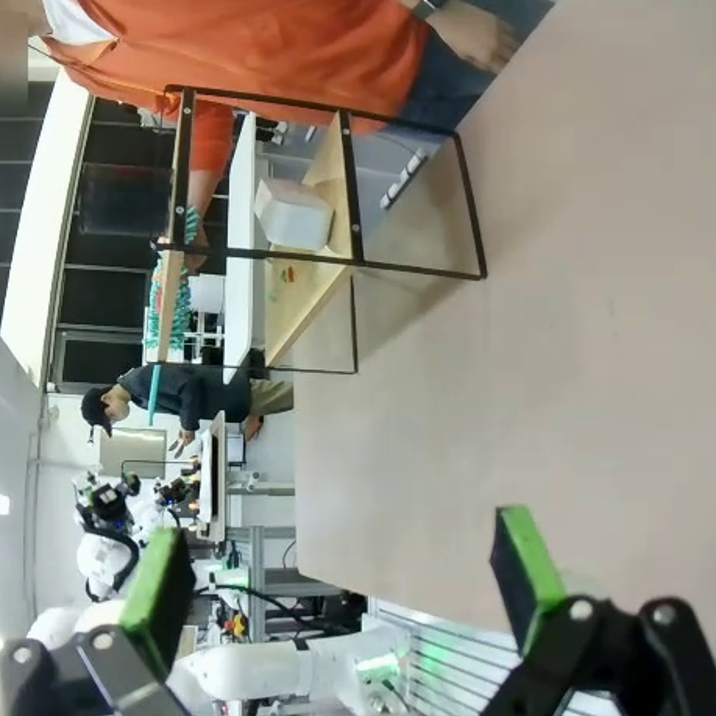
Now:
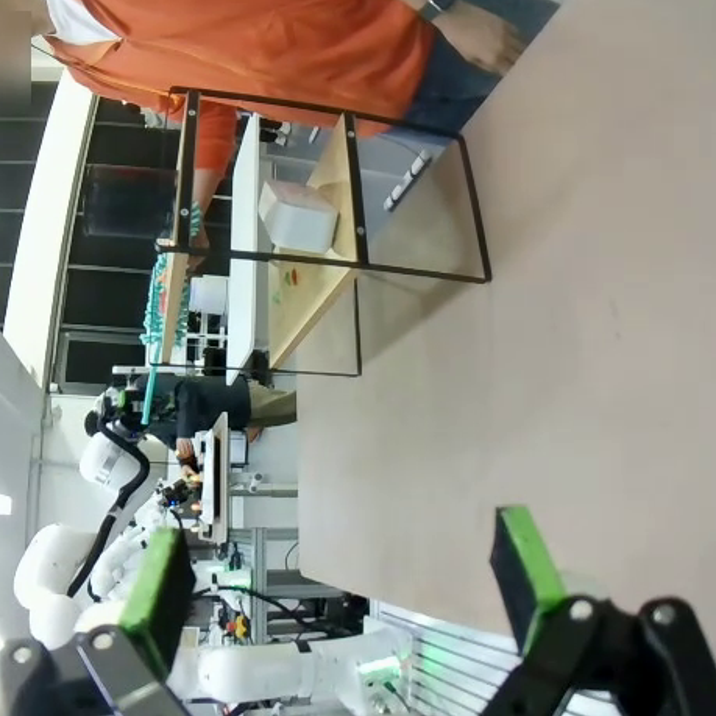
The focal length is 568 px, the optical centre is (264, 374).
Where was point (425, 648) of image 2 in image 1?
[423, 645]
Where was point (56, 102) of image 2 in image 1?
[53, 101]
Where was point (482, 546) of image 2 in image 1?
[482, 546]
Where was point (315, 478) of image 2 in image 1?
[313, 475]
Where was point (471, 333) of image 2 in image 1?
[468, 330]
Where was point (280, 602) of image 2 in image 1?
[277, 601]
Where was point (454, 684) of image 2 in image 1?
[453, 681]
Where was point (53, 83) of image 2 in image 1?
[50, 83]
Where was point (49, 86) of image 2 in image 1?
[45, 86]
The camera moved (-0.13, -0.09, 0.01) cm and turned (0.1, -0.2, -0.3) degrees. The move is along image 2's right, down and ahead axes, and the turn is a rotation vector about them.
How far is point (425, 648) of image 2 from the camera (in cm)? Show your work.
Match in image 1: (423, 645)
Lens distortion: too large to triangulate
Estimated depth: about 90.1 cm
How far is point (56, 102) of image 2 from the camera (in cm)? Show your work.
Match in image 1: (53, 101)
Lens distortion: too large to triangulate
Estimated depth: about 505.6 cm
